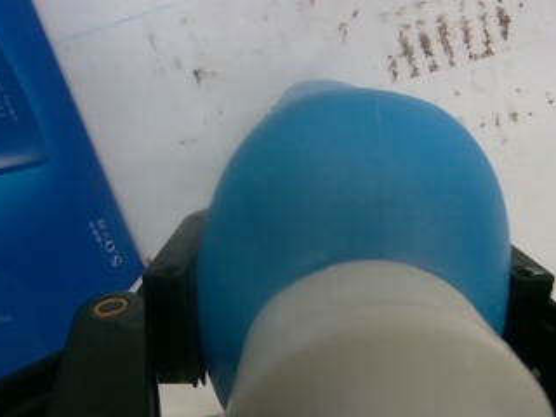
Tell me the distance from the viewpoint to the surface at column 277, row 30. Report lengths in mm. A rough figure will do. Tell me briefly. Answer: I'd estimate 220 mm.
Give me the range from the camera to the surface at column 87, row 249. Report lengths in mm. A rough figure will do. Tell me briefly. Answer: 217 mm from the camera.
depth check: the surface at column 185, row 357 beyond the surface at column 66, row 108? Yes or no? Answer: No
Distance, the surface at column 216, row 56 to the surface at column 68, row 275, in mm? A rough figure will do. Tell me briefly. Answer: About 147 mm, straight-line.
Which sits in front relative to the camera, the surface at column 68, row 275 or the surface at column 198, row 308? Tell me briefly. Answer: The surface at column 198, row 308.
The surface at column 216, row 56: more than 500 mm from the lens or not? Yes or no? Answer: No
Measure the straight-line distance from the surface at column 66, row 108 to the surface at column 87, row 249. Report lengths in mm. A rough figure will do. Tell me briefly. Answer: Estimated: 85 mm.
